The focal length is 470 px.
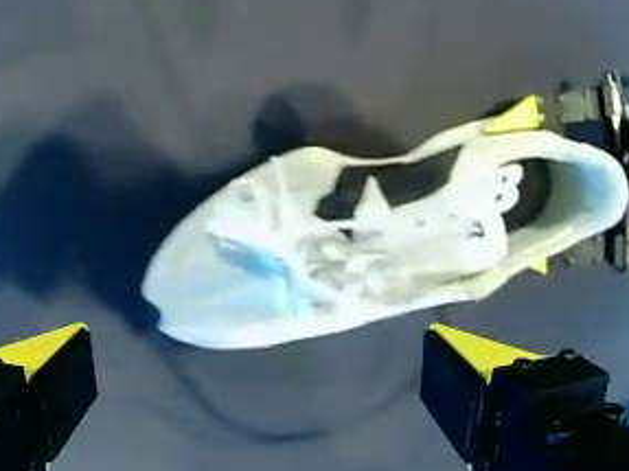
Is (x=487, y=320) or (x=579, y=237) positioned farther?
(x=487, y=320)

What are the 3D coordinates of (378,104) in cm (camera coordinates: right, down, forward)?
(4.5, -8.8, 30.6)

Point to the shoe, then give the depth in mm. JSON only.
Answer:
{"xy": [375, 246], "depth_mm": 236}

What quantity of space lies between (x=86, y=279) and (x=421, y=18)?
306mm

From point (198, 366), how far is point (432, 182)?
0.214 m

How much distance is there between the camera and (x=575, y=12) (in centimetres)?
31.0

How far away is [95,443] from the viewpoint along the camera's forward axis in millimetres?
337

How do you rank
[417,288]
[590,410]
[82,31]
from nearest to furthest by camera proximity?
[590,410]
[417,288]
[82,31]

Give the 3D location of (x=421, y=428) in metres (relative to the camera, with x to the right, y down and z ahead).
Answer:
(0.093, 0.166, 0.366)

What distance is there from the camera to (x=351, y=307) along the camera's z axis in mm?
235

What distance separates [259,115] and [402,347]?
20.1 cm

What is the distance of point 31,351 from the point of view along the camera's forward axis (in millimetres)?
84

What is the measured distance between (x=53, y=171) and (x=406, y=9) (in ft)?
0.908

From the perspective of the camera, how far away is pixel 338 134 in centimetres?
30.7

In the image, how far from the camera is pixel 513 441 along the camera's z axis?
7.2cm

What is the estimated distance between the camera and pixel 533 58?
313 millimetres

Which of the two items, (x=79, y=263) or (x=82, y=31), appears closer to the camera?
(x=82, y=31)

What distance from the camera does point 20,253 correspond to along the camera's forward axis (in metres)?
0.296
